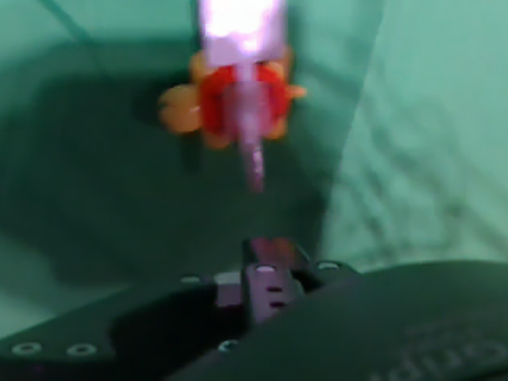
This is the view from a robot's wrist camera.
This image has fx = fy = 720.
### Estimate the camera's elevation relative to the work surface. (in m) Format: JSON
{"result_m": 0.402}

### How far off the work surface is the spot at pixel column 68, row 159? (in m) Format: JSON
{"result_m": 0.000}

